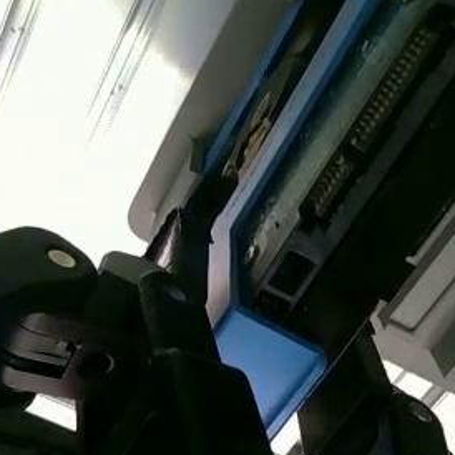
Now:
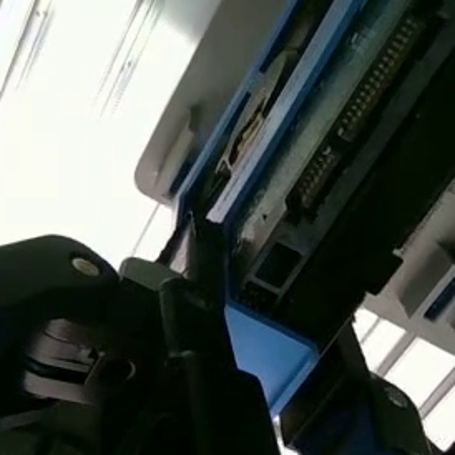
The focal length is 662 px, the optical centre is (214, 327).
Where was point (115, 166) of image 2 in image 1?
[105, 204]
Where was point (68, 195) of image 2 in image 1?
hidden
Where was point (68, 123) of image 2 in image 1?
[51, 155]
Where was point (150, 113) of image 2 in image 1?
[145, 144]
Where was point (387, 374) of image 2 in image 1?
hidden
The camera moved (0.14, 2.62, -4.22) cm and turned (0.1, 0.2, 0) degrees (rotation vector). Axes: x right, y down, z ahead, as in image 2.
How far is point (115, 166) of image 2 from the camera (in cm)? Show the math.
Same point in image 1: (105, 204)
Lens distortion: small
Corrected for the turn = (105, 204) rotated by (-0.1, -0.2, 0) degrees = (103, 205)
Disparity in y = 205 − 166 = 39 px
Pixels from centre = 205 − 327 = -122 px
Depth = (focal length × move down − pixels from centre × move ahead) ÷ disparity = (662 × 2.62 − (-122) × (-4.22)) ÷ 39 = (1734.44 − 514.84) ÷ 39 = 1219.6 ÷ 39 = 31.3 cm
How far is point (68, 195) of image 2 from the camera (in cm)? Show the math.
Same point in image 1: hidden, so can't triangulate
Estimated depth ≈ 32.7 cm
